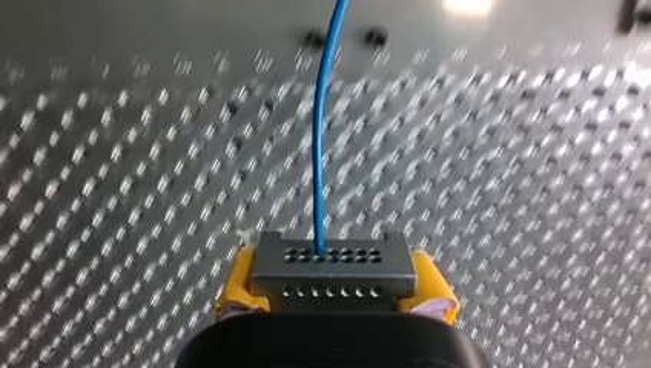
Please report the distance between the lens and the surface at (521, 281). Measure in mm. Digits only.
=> 309
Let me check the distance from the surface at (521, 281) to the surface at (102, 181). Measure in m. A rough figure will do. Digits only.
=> 0.27
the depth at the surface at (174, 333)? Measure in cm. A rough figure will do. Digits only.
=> 31
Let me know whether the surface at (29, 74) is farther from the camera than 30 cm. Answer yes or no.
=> No
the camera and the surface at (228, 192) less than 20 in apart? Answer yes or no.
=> Yes
